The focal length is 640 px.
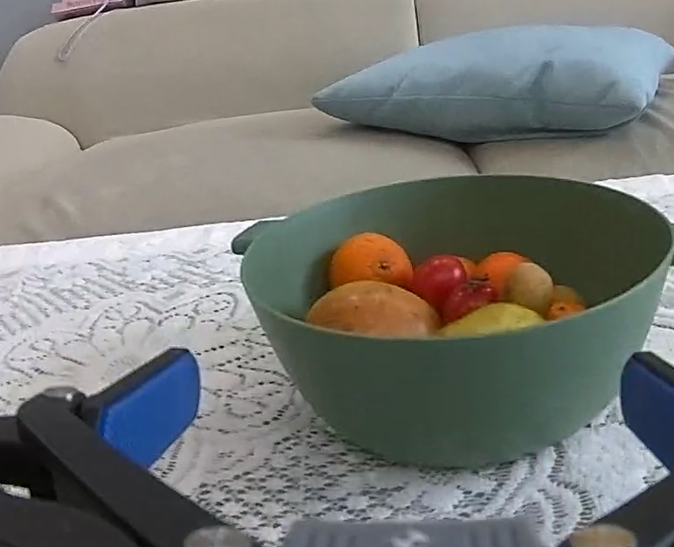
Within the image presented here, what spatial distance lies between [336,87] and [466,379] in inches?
28.62

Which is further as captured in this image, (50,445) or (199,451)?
(199,451)

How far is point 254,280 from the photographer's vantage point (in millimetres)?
301

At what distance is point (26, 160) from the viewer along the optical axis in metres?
1.122

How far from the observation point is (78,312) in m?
0.480

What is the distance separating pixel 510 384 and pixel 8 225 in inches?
28.61

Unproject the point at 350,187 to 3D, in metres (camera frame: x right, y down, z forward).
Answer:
(0.014, -0.096, 0.729)

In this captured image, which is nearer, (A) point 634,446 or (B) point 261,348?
(A) point 634,446

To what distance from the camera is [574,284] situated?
0.353 metres

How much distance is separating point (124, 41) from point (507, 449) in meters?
1.330

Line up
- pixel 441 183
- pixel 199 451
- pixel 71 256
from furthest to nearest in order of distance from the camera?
pixel 71 256 → pixel 441 183 → pixel 199 451

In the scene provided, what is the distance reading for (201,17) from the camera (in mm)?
1316

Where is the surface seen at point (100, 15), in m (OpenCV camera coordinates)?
(-0.562, -0.576, 1.363)

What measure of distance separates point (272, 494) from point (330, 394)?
0.192 ft

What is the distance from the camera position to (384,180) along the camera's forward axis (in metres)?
0.745

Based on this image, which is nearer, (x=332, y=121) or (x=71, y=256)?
(x=71, y=256)

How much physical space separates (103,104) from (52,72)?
6.23 inches

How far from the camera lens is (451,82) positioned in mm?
803

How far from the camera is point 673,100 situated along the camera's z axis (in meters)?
0.858

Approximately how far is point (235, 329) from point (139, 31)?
3.690ft

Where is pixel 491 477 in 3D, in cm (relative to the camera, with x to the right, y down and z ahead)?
(6.3, 8.7, 26.1)

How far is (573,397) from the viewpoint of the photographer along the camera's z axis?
235 mm

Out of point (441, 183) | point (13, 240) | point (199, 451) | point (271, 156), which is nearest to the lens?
point (199, 451)
